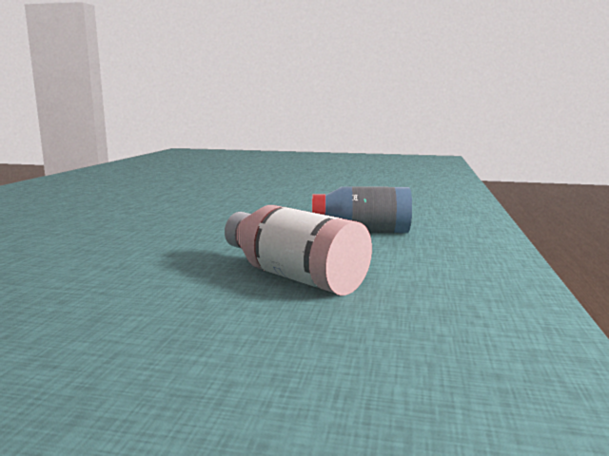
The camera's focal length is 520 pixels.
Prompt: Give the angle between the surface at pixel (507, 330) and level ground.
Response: Roughly 0 deg.

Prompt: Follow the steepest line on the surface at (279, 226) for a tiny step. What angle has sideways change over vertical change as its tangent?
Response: Roughly 44 deg.

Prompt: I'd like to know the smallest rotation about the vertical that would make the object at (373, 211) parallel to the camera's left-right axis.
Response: Roughly 2 deg.

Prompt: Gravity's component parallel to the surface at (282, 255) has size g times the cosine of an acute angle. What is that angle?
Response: Roughly 0 deg.

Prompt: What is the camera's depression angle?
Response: Roughly 15 deg.

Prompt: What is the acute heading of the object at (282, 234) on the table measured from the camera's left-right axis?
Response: Roughly 42 deg.

